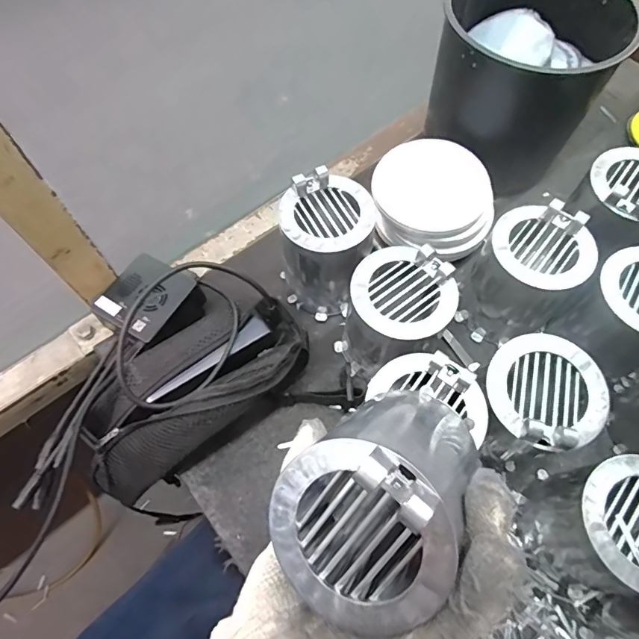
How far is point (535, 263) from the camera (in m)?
0.40
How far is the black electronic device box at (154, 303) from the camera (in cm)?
43.9
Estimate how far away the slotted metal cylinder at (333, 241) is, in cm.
45.4
